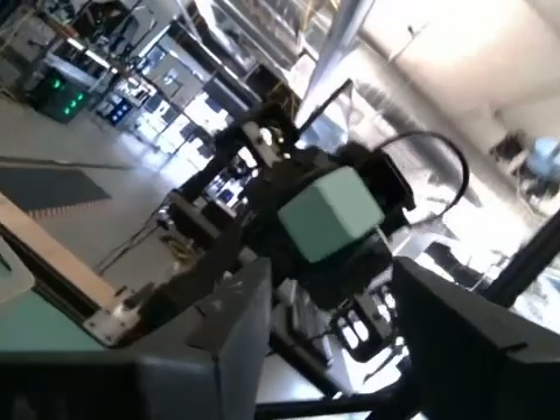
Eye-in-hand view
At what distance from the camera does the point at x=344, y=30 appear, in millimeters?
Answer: 2593 millimeters
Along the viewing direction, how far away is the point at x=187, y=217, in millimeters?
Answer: 1047 millimeters
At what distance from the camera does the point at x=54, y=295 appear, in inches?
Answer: 22.4 inches
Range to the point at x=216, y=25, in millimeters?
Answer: 4677 millimeters
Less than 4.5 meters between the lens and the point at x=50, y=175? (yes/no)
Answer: yes
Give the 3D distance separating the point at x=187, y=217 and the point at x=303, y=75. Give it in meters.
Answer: 3.877 meters
